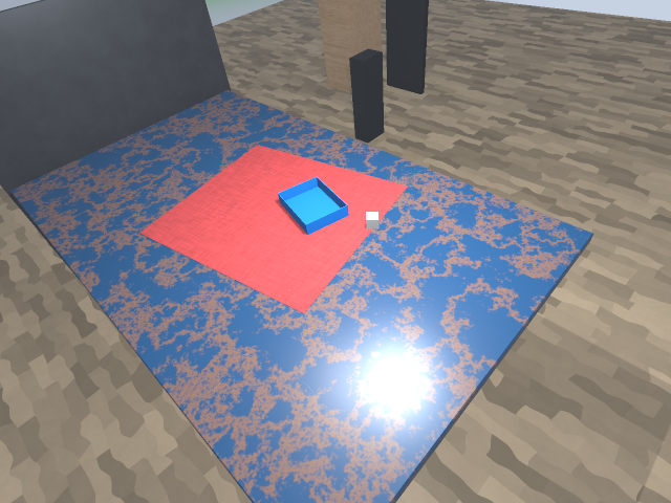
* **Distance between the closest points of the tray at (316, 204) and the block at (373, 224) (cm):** 5
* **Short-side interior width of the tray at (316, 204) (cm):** 11
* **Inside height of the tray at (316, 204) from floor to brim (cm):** 3
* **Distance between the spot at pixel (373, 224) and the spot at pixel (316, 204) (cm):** 17
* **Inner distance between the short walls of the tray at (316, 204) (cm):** 14
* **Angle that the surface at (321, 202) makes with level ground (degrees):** 0
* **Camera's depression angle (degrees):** 45
